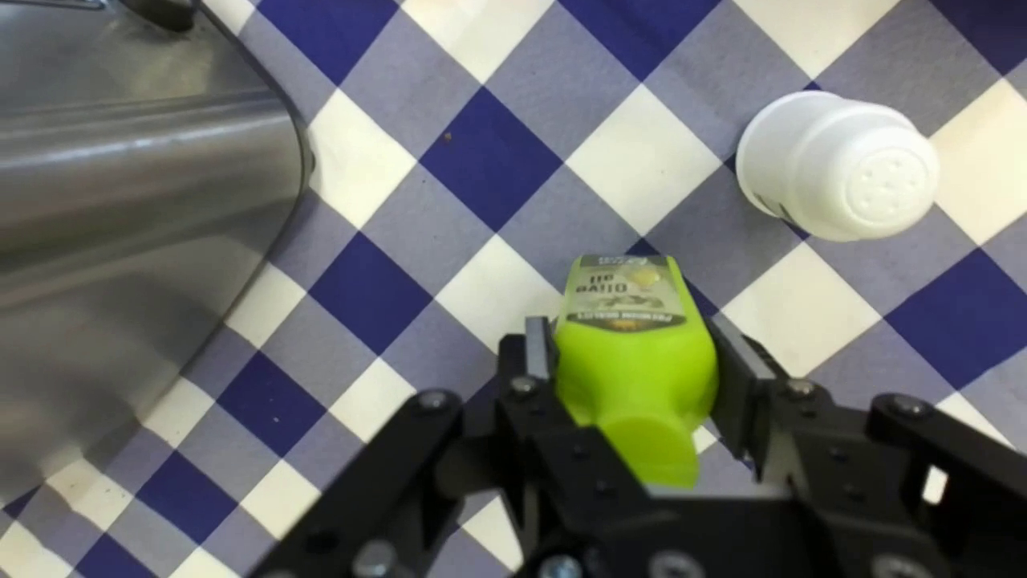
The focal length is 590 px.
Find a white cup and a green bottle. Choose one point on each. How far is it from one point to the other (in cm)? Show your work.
White cup: pixel (836, 161), depth ≈ 15.4 cm
Green bottle: pixel (636, 370), depth ≈ 13.7 cm
Offset in the image plane ≈ 7.6 cm
Depth offset = 15.4 − 13.7 = 1.7 cm
Straight-line distance = √(offset in the image plane² + depth offset²) = √(7.6² + 1.7²) = 7.8 cm
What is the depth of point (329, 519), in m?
0.09
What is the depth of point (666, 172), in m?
0.23
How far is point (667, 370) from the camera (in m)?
0.14
